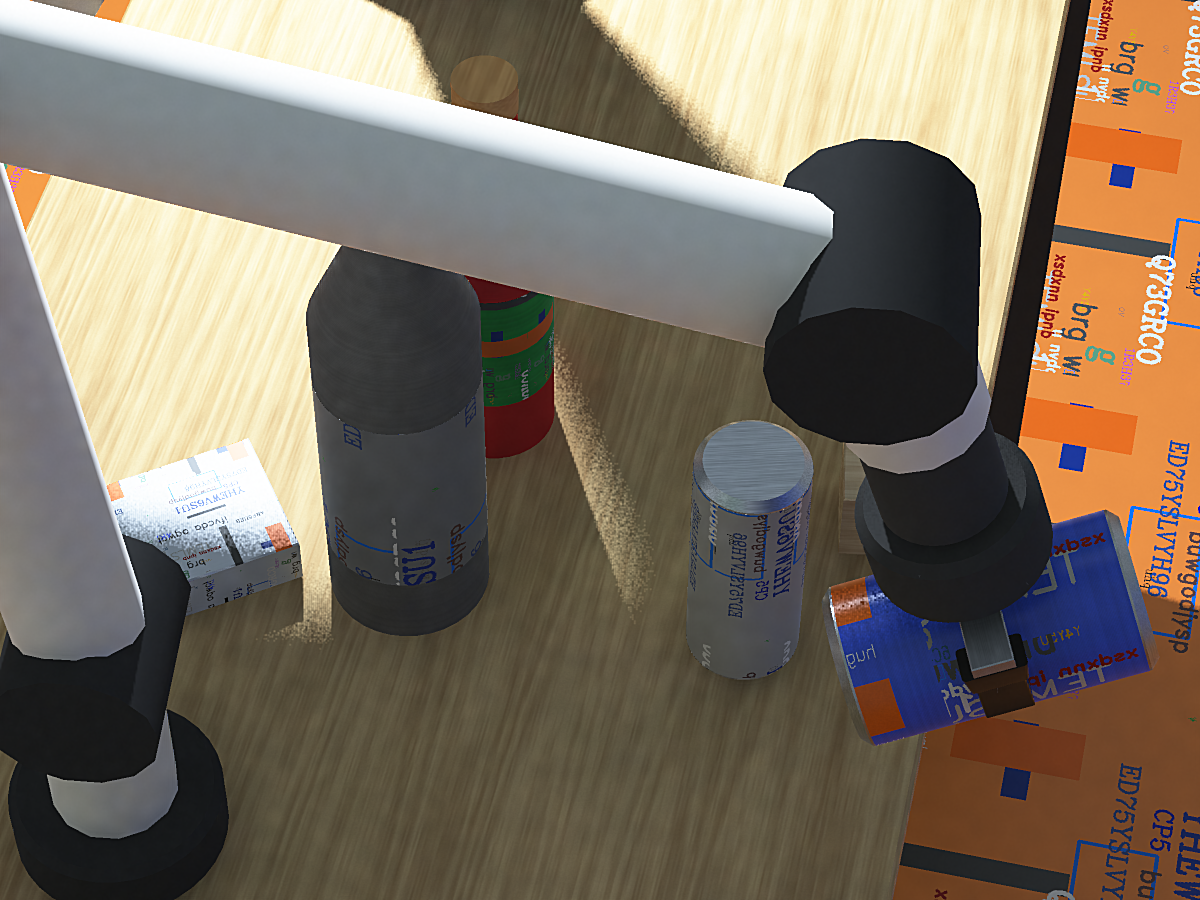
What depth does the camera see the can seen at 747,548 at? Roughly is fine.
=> 5 feet
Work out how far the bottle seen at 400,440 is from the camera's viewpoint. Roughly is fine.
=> 5 feet
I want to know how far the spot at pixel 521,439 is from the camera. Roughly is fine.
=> 5 feet
